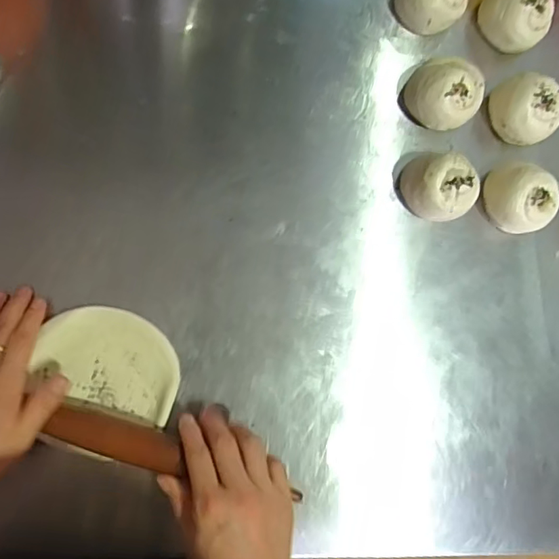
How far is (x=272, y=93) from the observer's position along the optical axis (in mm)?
532

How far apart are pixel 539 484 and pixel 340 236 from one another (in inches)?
12.19

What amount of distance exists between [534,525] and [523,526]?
0.037ft

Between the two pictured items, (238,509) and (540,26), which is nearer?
(238,509)

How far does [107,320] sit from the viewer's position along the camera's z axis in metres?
0.476

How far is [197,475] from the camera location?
1.365 feet

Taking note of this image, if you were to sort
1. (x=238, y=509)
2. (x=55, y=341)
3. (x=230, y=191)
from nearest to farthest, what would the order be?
(x=238, y=509), (x=55, y=341), (x=230, y=191)

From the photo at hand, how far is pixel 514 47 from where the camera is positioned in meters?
0.557

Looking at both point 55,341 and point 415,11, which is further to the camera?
point 415,11

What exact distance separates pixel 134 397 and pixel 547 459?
0.401 metres

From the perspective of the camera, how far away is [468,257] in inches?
21.48

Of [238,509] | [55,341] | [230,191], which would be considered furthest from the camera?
[230,191]

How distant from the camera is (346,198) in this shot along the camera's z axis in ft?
1.737

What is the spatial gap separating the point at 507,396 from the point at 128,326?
0.370 meters

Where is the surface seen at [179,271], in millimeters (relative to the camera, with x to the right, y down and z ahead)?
(-93, -8, 503)

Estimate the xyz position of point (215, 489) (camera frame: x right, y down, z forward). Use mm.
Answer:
(-47, 156, 403)

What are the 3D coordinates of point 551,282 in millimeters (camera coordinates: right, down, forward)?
(277, 3, 552)

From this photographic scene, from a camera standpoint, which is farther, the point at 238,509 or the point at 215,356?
the point at 215,356

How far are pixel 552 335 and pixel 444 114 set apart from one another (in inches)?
9.71

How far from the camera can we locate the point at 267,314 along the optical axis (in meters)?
0.511

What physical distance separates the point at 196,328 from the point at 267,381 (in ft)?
0.270

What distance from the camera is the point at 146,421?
1.541 ft

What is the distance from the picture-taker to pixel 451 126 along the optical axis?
1.757 feet
